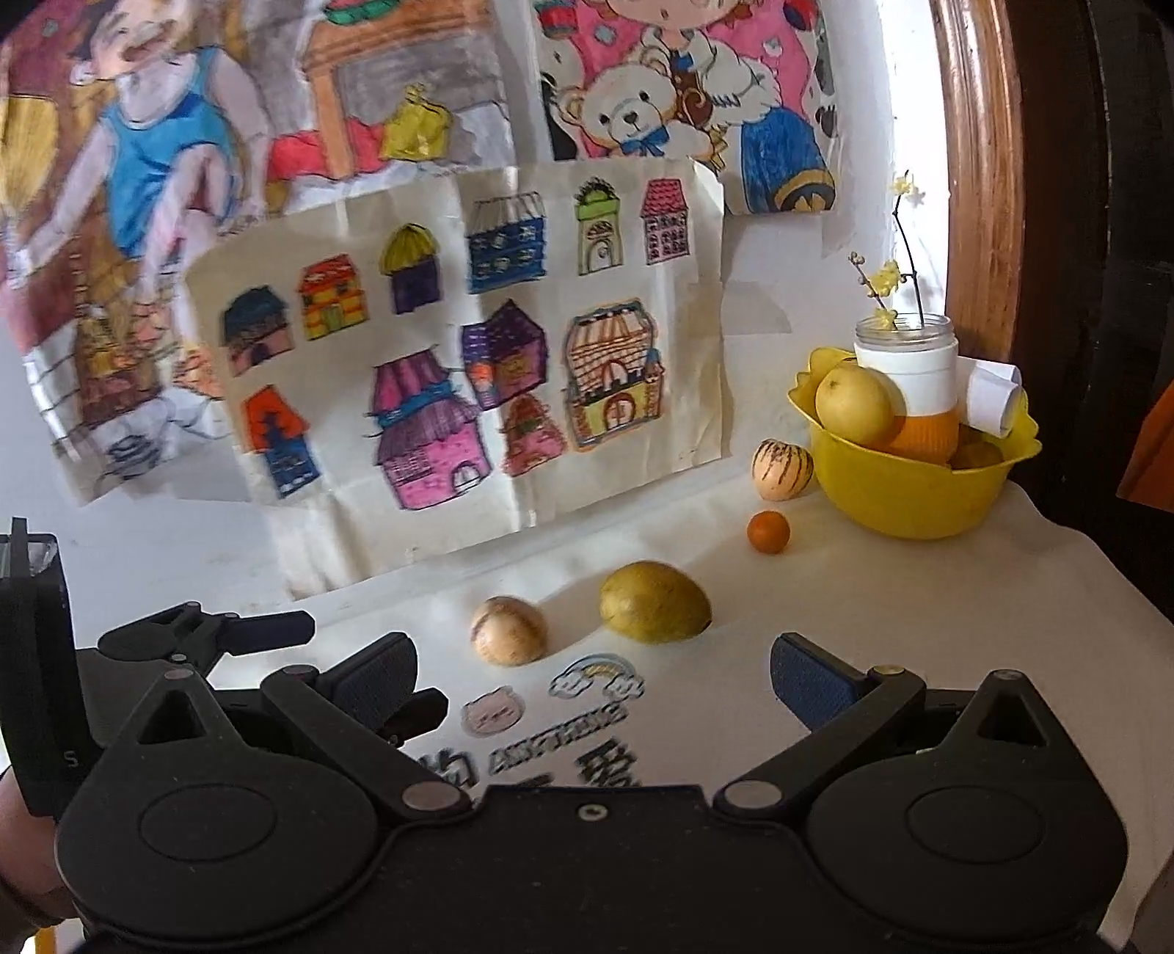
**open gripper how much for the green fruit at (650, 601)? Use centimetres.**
roughly 6.9 centimetres

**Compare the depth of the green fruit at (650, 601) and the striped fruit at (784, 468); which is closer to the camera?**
the green fruit

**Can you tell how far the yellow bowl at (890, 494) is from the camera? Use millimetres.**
roughly 349 millimetres

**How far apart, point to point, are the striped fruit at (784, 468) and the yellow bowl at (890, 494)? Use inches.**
roughly 4.0 inches

